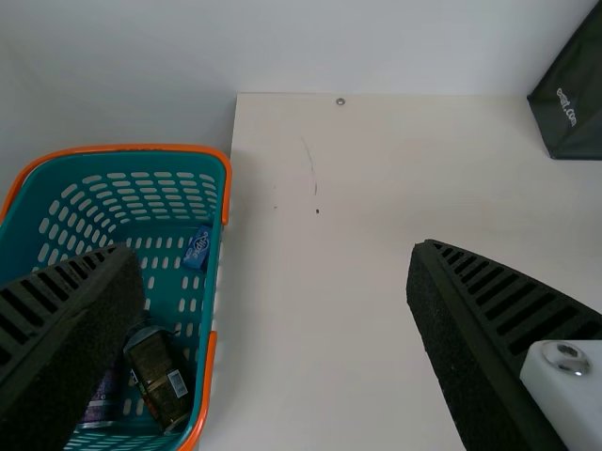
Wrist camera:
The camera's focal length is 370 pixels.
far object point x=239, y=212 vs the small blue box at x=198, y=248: the small blue box at x=198, y=248
